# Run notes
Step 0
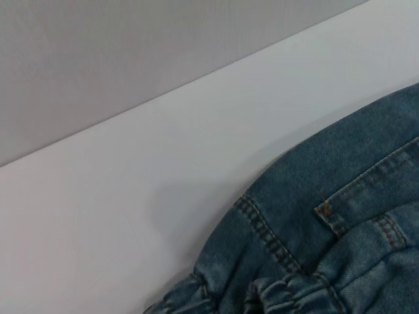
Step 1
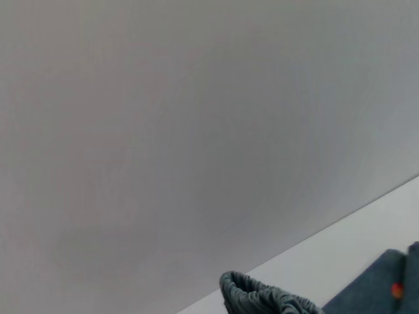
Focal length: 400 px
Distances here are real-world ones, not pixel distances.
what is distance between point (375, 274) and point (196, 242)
244 mm
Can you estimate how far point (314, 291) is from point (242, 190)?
170 mm
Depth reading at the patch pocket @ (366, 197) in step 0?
256 mm
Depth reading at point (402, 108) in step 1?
582 mm
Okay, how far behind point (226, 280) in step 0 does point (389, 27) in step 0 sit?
107 mm
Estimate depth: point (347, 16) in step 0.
357 mm
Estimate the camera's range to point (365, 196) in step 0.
257 mm
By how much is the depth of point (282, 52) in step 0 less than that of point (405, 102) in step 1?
238 mm
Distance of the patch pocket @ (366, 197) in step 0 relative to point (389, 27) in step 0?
173 mm
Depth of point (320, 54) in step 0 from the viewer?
337 mm
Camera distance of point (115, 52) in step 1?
316 mm
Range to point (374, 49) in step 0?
334 mm
